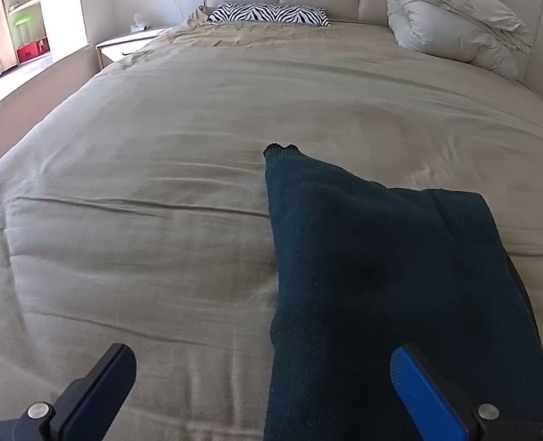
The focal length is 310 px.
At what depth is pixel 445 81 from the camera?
728 mm

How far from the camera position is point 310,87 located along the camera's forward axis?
551 mm

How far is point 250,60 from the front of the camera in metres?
0.674

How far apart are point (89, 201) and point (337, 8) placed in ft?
5.218

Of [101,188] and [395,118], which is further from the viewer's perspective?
[395,118]

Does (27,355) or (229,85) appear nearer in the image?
(27,355)

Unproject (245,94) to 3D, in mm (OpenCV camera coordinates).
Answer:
(-43, -222, 513)

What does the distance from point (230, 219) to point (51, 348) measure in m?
0.198

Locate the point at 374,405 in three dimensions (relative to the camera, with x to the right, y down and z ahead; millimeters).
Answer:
(63, 109, 155)

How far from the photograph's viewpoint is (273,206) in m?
0.285

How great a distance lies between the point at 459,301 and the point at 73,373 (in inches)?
11.71

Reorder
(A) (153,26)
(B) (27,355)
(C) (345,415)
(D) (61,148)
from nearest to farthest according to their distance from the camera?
(C) (345,415)
(B) (27,355)
(D) (61,148)
(A) (153,26)

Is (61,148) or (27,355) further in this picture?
(61,148)

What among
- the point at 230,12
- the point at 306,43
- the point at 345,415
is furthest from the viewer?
the point at 230,12

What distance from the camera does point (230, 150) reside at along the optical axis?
37.5cm

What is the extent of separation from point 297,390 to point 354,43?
1113 mm

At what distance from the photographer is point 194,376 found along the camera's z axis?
0.186m

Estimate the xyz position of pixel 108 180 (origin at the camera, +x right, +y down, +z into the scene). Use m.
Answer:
(-0.195, -0.052, 0.336)

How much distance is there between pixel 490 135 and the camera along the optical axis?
1.639 ft

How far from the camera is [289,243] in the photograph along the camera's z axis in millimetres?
238

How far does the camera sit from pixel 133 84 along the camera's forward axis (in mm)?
584

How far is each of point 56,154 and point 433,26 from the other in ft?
4.107

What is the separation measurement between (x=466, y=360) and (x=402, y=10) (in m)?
1.442
